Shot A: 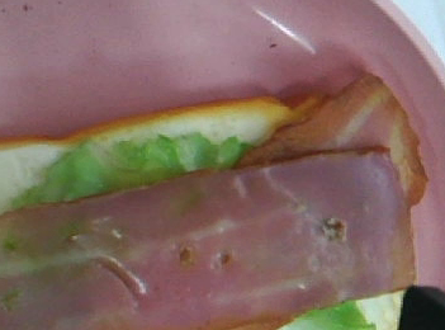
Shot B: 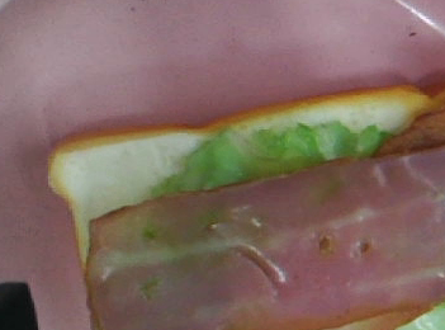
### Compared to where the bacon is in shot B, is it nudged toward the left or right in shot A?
left

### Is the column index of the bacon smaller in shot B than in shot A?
no

